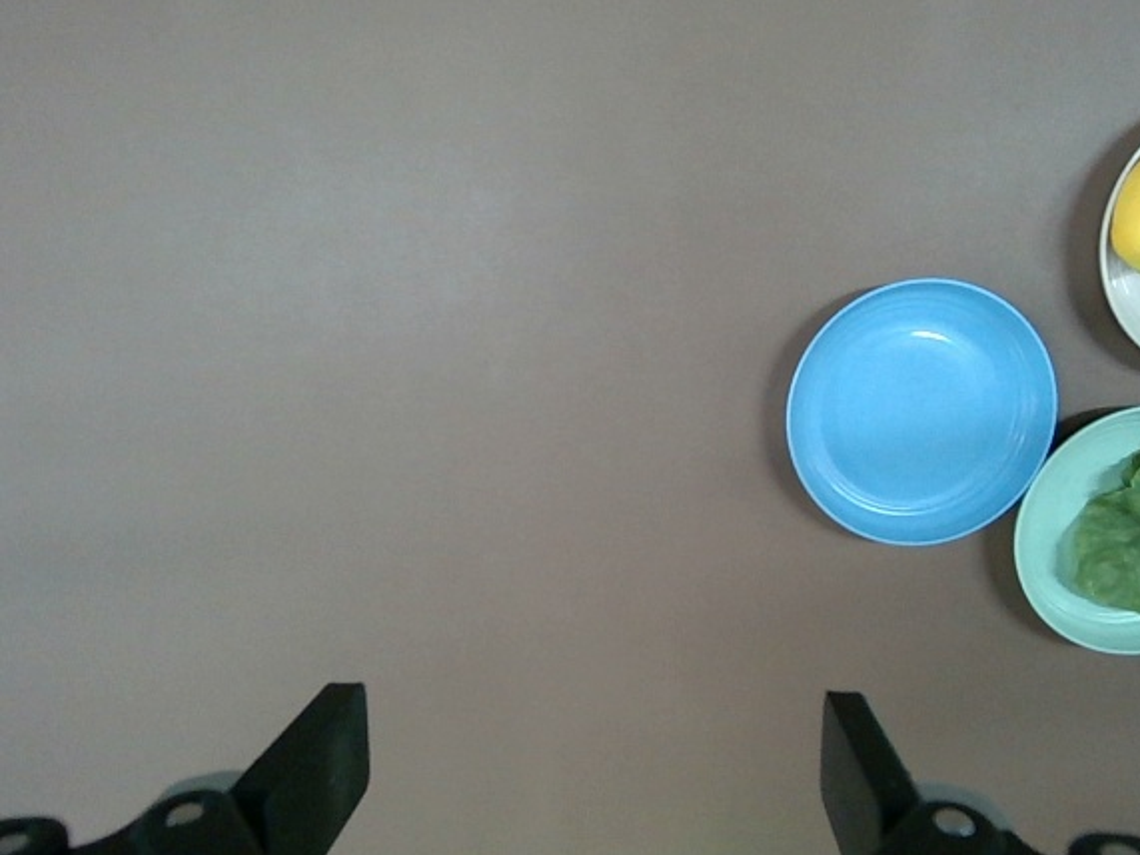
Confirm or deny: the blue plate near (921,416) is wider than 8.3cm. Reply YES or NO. YES
